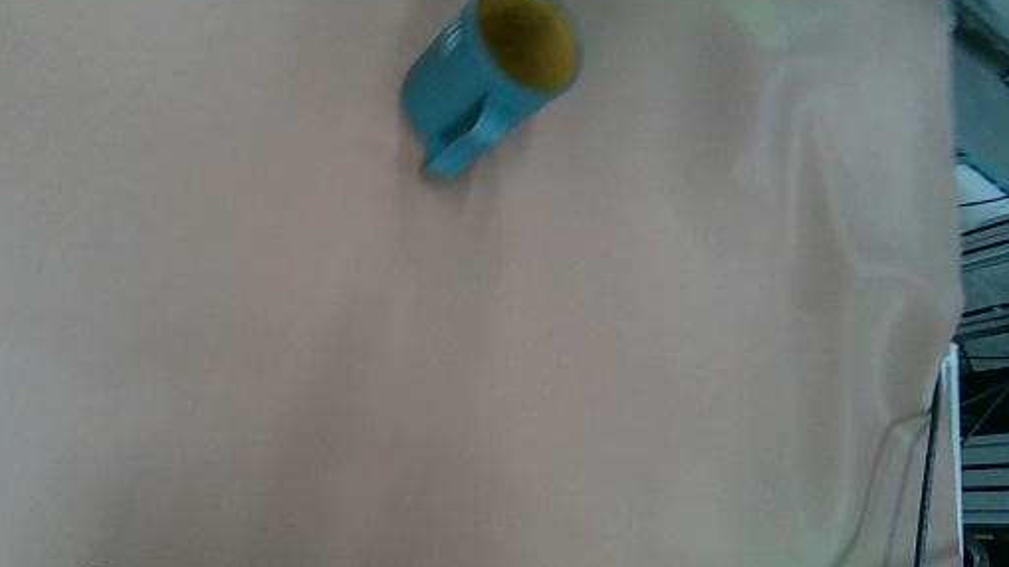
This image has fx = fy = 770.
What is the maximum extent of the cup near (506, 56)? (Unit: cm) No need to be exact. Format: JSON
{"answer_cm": 11}
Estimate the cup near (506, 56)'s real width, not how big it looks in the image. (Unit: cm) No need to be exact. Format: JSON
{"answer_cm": 7}
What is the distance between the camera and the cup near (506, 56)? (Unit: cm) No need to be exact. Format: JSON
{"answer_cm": 45}
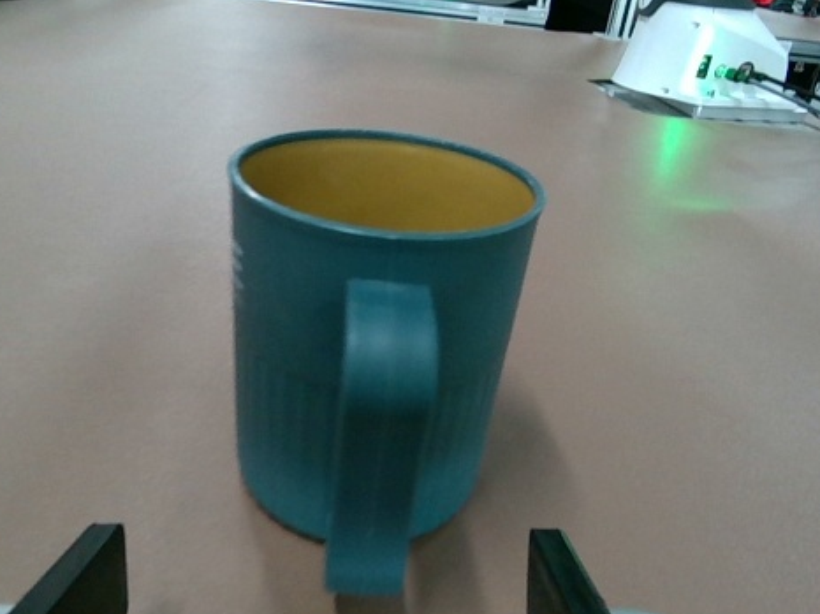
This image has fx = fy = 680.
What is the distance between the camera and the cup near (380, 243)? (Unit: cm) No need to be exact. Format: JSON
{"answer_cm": 14}
